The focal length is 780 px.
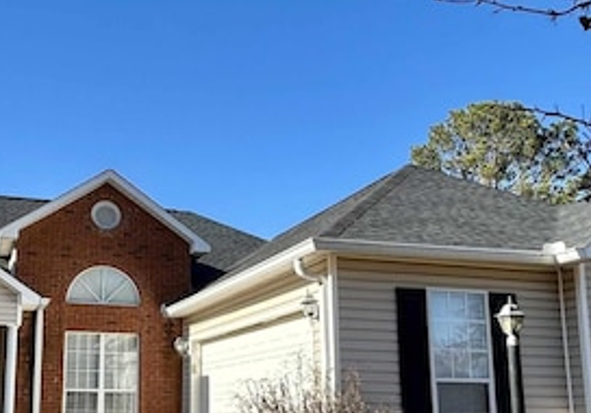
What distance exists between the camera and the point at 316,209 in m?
16.4

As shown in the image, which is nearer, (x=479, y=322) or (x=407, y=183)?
(x=479, y=322)

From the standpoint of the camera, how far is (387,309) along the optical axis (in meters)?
10.7

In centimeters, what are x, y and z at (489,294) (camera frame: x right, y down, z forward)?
(262, 124, 1139)

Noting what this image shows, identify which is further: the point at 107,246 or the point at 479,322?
the point at 107,246

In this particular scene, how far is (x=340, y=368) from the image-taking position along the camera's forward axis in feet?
33.1

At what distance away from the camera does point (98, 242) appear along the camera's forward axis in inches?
597

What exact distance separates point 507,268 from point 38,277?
839 cm

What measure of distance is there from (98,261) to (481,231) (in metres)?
7.29

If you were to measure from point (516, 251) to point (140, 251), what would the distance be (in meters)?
7.37

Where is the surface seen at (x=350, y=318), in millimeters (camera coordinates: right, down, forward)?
(682, 1463, 10378)

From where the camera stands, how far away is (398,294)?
35.4 feet

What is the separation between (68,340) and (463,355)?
7476mm

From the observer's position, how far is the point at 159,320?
15.4 meters

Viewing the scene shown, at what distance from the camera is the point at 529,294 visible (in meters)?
11.7

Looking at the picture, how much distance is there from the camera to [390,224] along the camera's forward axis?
11.3 m

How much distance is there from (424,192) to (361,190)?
124 centimetres

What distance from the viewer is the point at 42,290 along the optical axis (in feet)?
47.4

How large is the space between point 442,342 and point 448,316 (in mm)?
372

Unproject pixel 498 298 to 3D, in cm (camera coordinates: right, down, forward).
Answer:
(274, 130, 1141)
